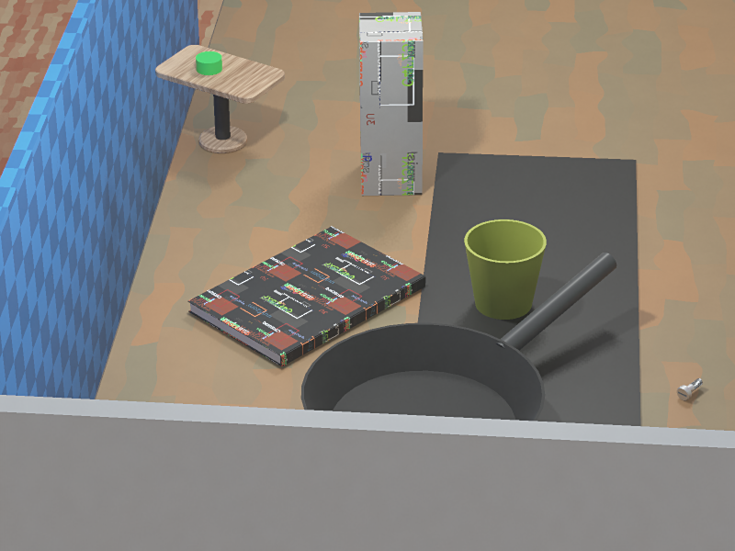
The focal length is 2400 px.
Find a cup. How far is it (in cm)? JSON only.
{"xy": [504, 266], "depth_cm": 248.8}
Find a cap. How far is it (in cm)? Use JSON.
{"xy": [209, 62], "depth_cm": 279.7}
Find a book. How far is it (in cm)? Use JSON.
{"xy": [306, 295], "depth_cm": 255.6}
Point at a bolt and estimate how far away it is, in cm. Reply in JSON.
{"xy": [688, 389], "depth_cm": 241.0}
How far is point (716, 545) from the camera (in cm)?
168.3
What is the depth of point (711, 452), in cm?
163.9
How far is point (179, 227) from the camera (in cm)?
270.5
